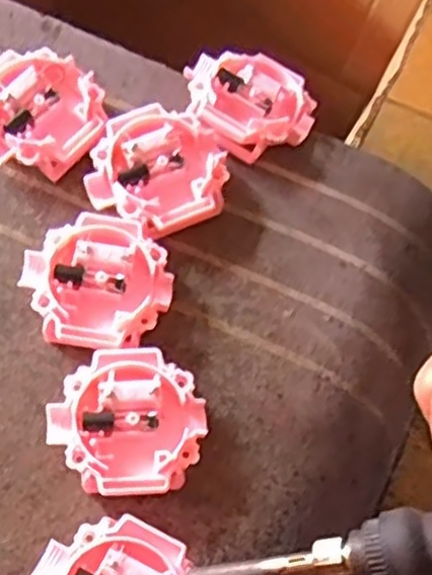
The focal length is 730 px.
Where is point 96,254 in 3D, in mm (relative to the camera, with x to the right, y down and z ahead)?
(-45, -12, 276)

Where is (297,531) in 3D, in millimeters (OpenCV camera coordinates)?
(30, 90, 263)

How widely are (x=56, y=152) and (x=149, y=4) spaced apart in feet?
2.024

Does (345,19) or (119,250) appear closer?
(119,250)

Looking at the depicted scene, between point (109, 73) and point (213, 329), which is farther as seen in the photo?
point (109, 73)

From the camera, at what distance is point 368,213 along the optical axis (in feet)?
1.053

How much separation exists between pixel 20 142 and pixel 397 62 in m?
0.382

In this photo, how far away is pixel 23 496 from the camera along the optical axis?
24.8 centimetres

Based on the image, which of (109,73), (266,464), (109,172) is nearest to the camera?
(266,464)

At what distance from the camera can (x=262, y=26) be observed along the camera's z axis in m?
0.822

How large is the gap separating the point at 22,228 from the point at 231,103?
0.335 feet

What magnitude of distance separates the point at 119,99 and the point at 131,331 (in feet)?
0.362

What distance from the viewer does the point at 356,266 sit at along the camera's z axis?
309 mm

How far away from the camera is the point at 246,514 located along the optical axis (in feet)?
0.846

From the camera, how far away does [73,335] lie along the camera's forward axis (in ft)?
0.868

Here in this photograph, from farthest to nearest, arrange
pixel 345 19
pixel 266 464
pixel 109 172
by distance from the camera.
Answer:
pixel 345 19 > pixel 109 172 > pixel 266 464

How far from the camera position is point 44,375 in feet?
0.881

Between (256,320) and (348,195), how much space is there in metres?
0.070

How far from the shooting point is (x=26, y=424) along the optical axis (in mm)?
260

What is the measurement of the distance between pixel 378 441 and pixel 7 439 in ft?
0.482

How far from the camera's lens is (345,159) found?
33.1 centimetres

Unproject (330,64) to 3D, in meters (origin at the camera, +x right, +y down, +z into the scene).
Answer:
(0.112, -0.221, 0.821)
